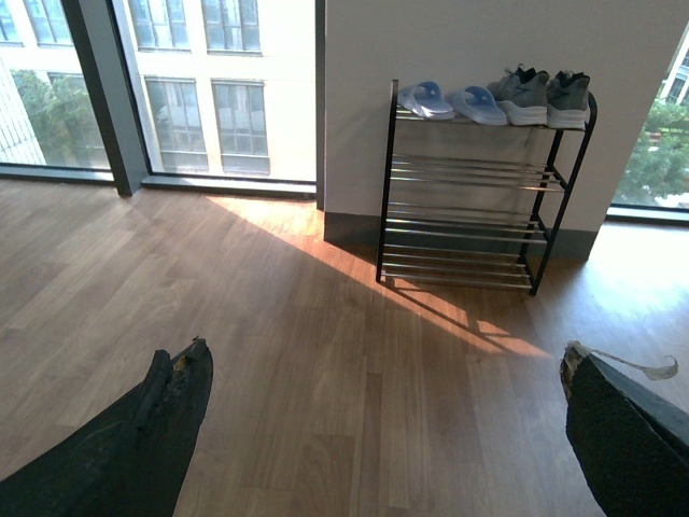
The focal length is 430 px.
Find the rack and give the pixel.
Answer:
[465,226]

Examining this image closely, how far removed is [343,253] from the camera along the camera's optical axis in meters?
1.42

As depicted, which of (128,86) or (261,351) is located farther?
(128,86)

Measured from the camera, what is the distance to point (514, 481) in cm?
79.0

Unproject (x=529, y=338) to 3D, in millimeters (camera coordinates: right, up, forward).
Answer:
(474, -190, 1094)

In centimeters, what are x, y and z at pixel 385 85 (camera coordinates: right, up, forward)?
(11.9, 50.3, 120.4)

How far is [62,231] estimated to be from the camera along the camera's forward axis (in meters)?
1.53

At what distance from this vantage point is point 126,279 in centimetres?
129.2

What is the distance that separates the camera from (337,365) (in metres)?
1.01

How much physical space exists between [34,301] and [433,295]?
1134mm

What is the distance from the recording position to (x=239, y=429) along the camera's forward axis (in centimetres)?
87.3

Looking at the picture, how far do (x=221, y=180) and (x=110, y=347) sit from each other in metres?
0.97

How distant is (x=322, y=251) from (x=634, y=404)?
53.66 inches

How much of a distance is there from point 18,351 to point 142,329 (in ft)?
0.94

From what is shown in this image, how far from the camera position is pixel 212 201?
1.74 m

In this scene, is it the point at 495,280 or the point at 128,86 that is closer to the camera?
the point at 495,280

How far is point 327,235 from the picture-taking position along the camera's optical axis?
4.887ft
